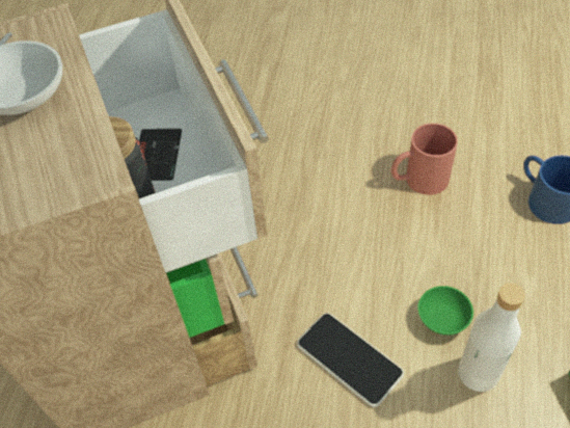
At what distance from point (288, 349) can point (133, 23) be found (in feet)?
1.723

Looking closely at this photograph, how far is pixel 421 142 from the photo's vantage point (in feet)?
3.980

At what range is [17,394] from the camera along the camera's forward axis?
103.5 cm

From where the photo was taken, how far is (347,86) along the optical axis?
54.82 inches

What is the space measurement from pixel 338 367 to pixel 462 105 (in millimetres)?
604

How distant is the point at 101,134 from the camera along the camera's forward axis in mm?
673

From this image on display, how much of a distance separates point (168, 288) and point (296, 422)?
1.117ft

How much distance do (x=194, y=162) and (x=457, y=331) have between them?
0.472m

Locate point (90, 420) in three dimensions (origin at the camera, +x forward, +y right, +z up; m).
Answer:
(0.931, -0.263, -0.279)

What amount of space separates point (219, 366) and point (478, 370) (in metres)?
0.362

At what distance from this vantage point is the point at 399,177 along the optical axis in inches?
47.35

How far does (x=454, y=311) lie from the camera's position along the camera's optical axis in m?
1.075

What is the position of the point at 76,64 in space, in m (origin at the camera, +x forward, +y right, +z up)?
(0.737, -0.223, 0.159)

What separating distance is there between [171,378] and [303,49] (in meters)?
0.807

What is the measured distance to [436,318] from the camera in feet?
3.508

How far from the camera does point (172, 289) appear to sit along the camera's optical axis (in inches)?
31.27

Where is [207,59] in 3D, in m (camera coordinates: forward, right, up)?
(0.743, -0.084, 0.166)

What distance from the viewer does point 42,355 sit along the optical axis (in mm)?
771
